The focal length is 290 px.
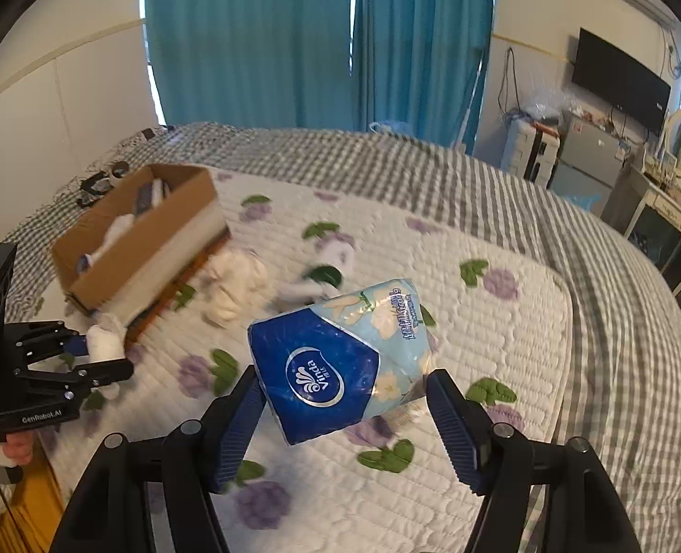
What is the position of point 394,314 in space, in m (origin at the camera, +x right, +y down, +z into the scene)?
(0.022, 0.015, 0.116)

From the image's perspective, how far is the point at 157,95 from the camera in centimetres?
70.9

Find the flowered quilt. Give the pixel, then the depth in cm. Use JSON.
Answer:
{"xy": [488, 319], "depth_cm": 26.1}

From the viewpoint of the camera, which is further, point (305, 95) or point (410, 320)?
point (305, 95)

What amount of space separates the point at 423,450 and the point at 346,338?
0.160 metres

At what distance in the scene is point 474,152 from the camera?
5.773 feet

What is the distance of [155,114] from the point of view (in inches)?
28.99

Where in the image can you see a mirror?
(679, 146)

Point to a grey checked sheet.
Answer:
(628, 310)

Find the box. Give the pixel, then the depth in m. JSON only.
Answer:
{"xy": [139, 244], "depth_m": 0.247}

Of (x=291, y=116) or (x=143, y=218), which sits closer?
(x=143, y=218)

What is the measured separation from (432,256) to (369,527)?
27.5 cm

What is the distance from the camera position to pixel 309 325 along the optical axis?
109mm

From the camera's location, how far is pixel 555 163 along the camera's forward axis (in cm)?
116.8

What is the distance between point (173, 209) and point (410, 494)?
0.357 m

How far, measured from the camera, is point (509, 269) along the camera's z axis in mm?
294

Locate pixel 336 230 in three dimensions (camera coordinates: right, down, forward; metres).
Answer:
(-0.005, -0.057, 0.351)

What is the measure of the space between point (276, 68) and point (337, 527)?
1.654 metres

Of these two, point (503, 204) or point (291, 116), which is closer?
point (503, 204)

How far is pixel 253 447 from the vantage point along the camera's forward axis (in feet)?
0.629

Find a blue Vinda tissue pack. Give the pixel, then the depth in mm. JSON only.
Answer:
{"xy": [334, 365], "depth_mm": 107}

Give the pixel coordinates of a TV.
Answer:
(621, 86)

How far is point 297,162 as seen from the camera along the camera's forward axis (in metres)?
0.492
